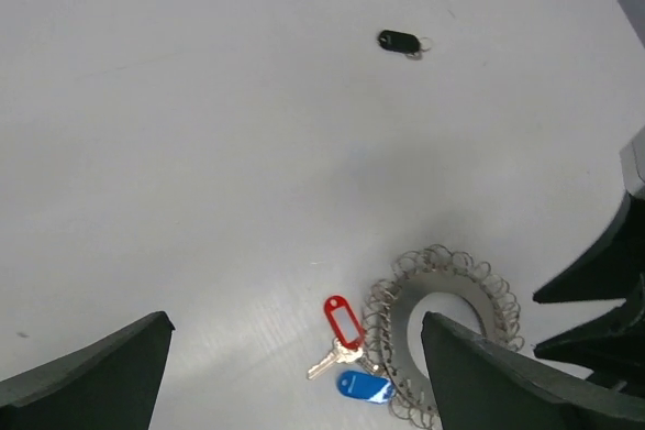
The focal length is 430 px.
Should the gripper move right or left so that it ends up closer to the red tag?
Right.
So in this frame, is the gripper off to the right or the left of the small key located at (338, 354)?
Left.
